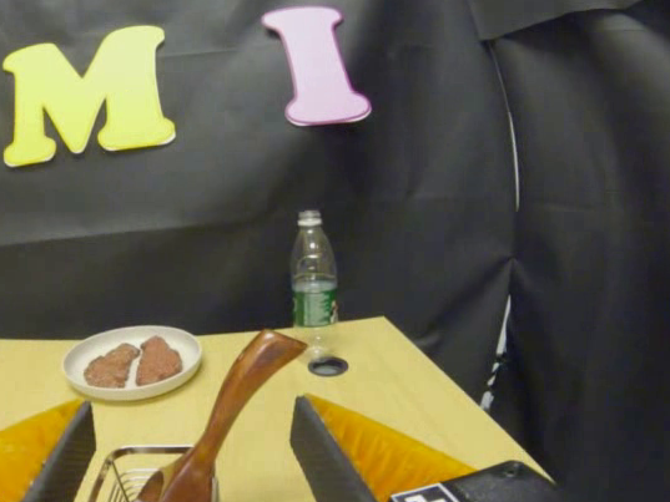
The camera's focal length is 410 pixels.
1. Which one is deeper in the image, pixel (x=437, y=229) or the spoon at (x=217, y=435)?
Pixel (x=437, y=229).
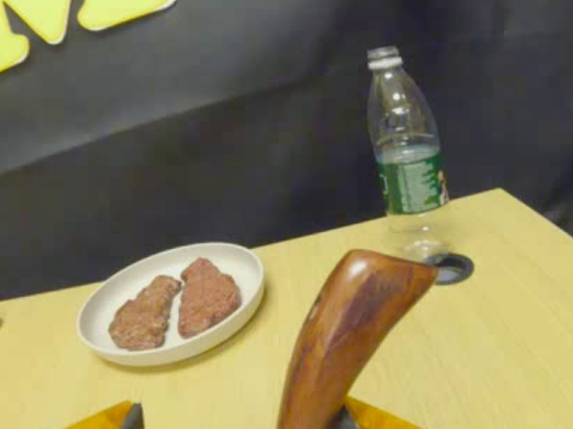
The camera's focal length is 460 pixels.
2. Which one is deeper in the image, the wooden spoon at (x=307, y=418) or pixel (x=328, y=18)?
Pixel (x=328, y=18).
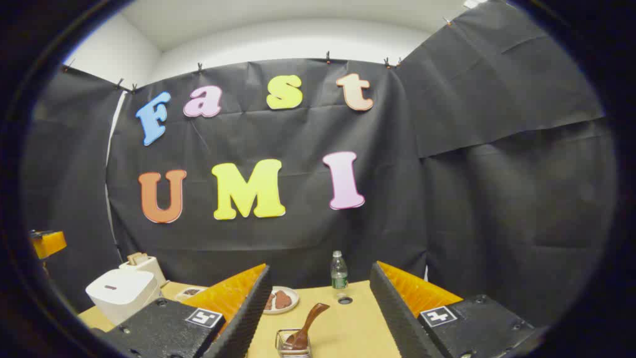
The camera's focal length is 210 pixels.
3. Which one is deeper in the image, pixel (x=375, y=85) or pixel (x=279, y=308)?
Pixel (x=375, y=85).
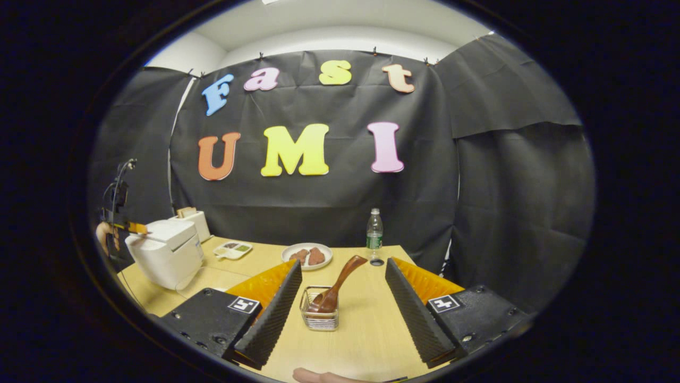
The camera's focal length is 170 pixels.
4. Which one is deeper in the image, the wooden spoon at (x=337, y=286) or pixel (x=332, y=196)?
Pixel (x=332, y=196).
